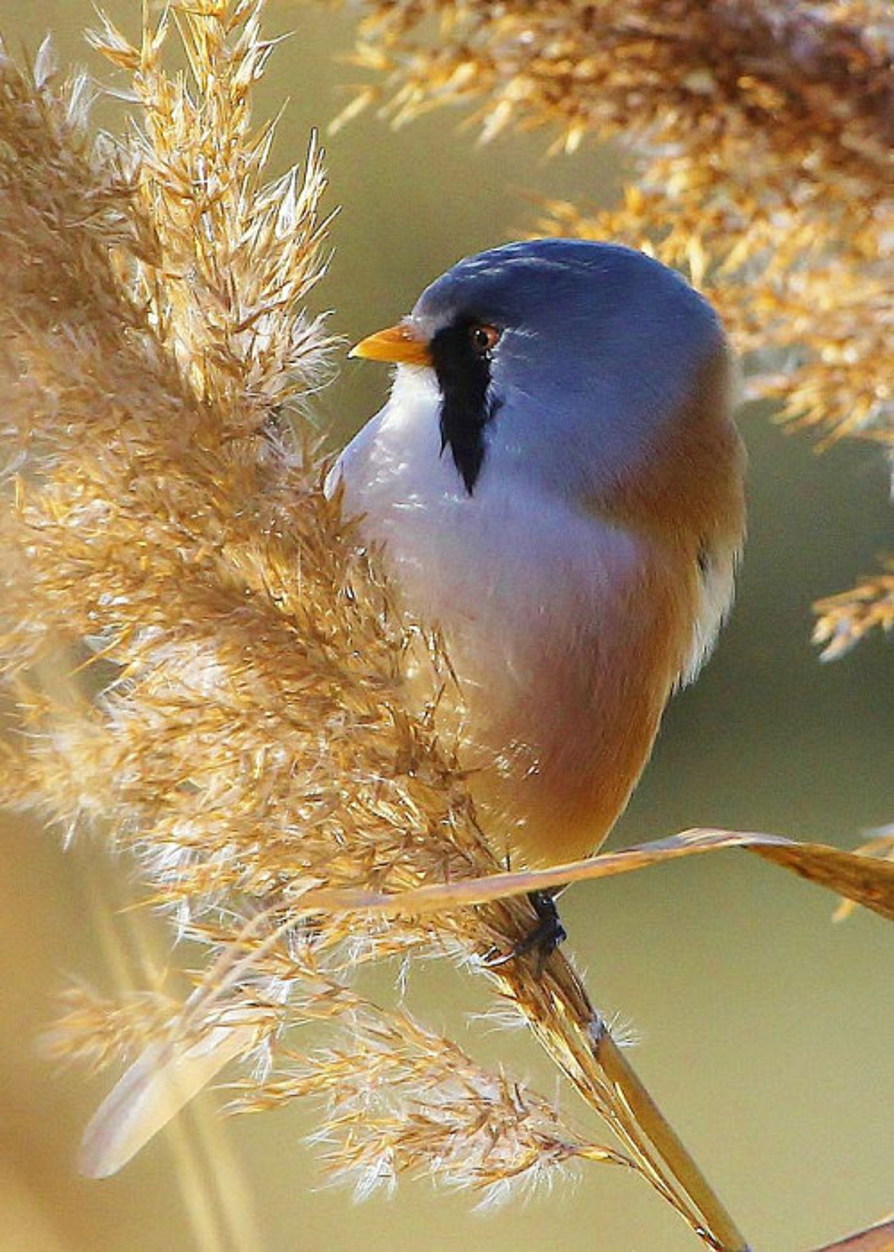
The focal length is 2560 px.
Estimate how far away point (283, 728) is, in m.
0.251
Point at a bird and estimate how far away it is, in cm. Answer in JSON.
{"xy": [531, 553], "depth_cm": 31.1}
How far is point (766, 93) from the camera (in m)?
0.275
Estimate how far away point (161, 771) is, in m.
0.250
